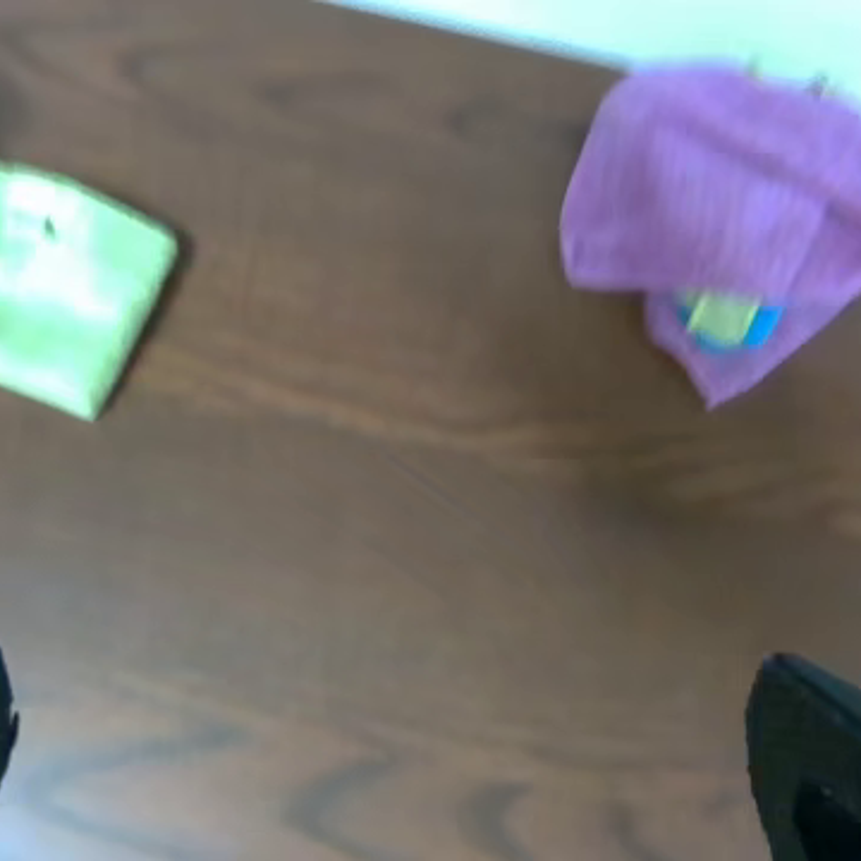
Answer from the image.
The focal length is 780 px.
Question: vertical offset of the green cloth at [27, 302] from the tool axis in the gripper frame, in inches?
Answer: down: 2.1

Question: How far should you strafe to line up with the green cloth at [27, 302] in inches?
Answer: left: 8.2

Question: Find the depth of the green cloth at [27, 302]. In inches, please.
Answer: 18.2

